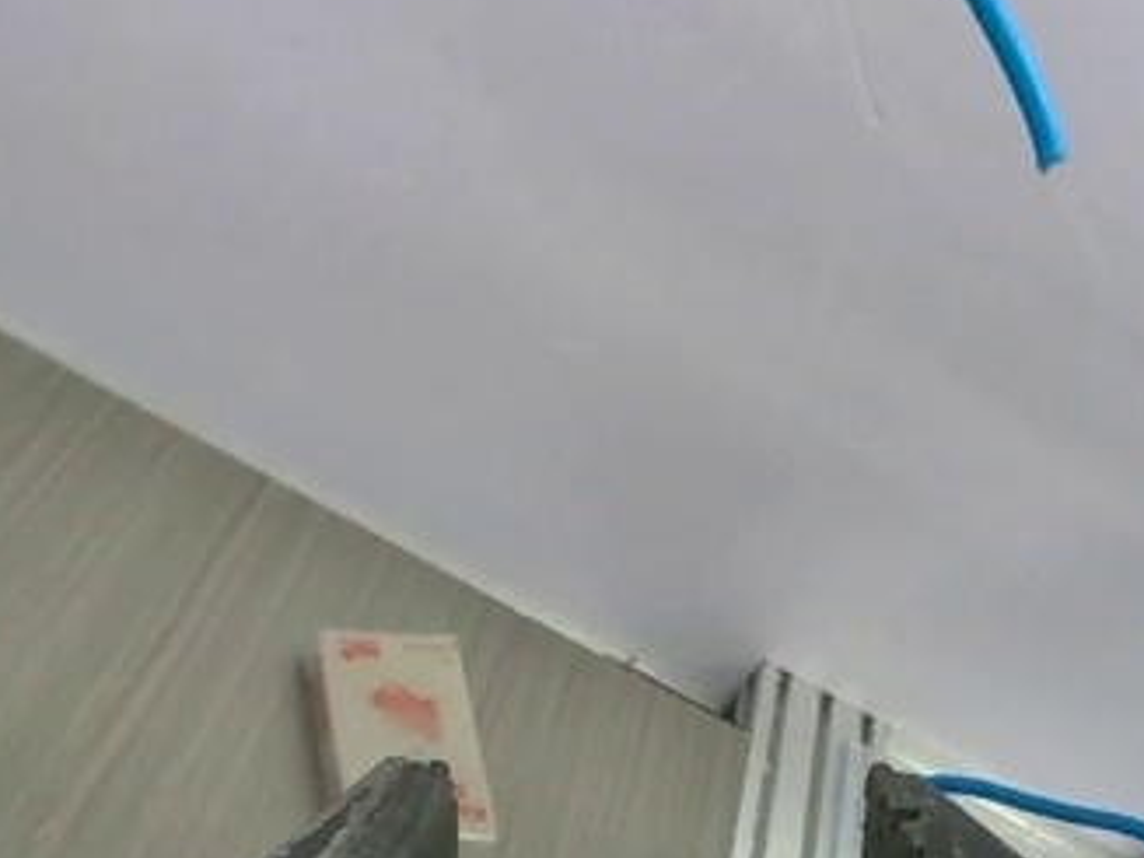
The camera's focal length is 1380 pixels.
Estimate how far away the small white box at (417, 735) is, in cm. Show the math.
Actual size ≈ 7.1 cm
Edges: (323, 735), (477, 735)
Size in pixels = 477 - 323 = 154 px
Distance = focal length * actual size / size in pixels = 1380 * 7.1 / 154 = 63.6 cm
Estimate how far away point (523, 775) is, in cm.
67.3
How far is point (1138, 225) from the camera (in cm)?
61.2
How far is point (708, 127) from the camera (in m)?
0.611
